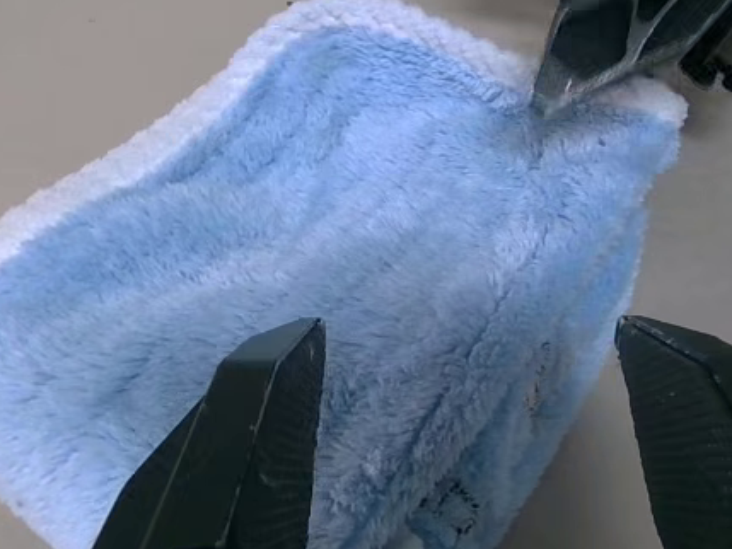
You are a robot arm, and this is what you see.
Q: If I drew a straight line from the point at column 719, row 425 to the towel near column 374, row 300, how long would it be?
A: approx. 0.07 metres
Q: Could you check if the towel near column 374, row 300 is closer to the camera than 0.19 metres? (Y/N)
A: Y
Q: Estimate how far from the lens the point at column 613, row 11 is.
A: approx. 0.13 metres
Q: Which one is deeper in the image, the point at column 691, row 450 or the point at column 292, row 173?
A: the point at column 292, row 173
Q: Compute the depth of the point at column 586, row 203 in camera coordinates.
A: approx. 0.14 metres
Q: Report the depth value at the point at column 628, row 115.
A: approx. 0.15 metres
